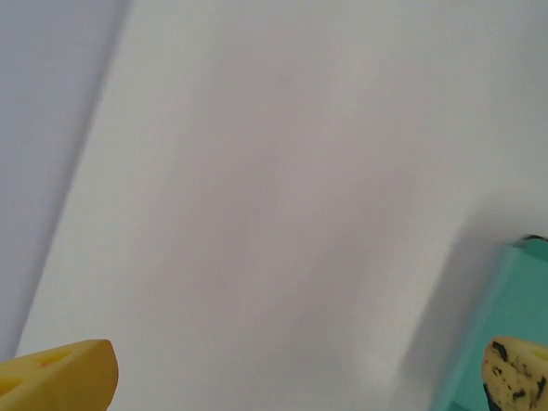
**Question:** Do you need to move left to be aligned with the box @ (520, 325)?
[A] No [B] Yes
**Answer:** A

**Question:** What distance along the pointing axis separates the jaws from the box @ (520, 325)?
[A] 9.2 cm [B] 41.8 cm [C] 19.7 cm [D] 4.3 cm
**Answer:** A

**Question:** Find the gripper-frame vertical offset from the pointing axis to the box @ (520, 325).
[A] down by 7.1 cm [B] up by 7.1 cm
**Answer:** A

